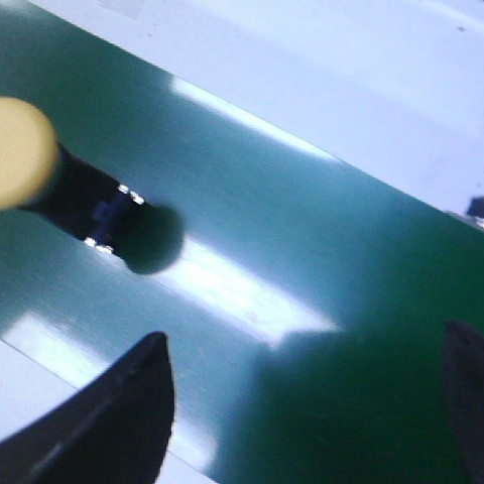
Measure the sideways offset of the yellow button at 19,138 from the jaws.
Left by 8.9 cm
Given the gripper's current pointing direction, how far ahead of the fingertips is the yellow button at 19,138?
5.3 cm
